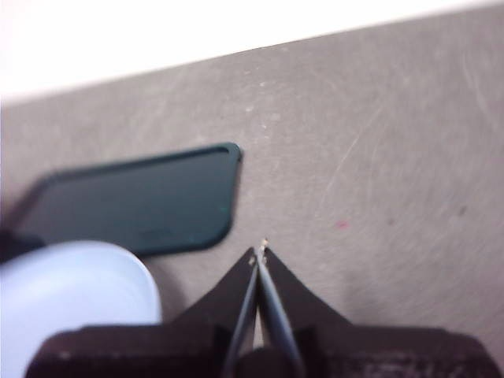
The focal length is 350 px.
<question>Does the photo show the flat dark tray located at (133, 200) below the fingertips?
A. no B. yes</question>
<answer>A</answer>
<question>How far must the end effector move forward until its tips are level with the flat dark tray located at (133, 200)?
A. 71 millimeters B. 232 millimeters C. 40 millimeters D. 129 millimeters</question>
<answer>B</answer>
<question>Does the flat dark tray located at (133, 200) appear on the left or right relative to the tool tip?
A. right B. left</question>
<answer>B</answer>
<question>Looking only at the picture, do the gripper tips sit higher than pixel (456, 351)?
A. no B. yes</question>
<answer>B</answer>
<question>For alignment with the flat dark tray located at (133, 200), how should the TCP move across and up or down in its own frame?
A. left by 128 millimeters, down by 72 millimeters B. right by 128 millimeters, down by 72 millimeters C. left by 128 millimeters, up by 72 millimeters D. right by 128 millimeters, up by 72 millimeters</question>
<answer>A</answer>
